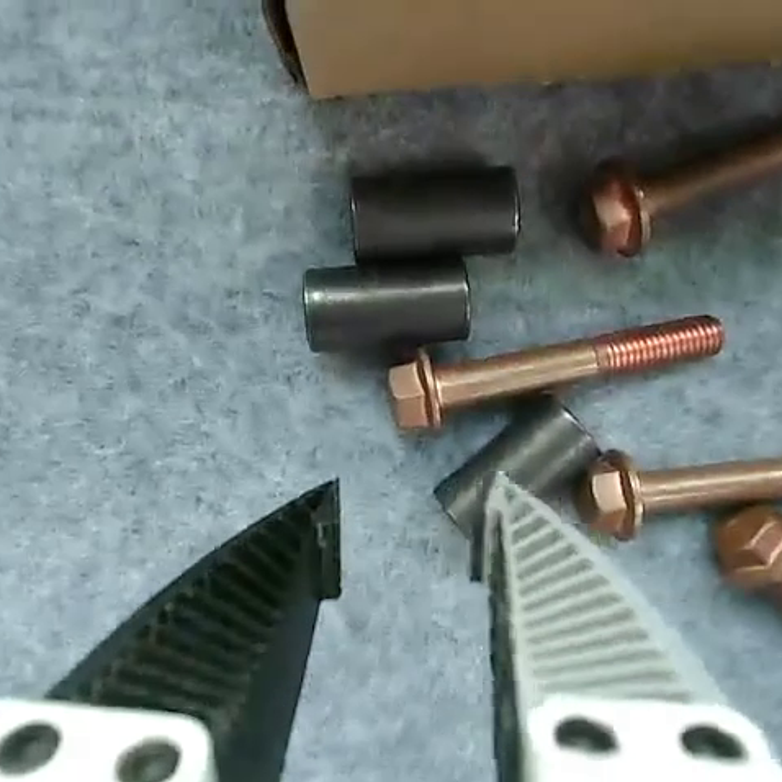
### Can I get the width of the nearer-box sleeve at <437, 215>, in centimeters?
1.7

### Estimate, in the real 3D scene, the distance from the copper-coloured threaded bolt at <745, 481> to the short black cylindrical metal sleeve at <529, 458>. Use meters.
0.049

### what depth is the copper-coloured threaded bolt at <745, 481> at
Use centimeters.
16.0

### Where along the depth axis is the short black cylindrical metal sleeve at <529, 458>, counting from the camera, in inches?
5.9

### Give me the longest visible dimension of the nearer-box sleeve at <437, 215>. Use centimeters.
3.2

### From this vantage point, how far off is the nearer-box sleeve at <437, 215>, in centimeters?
14.3

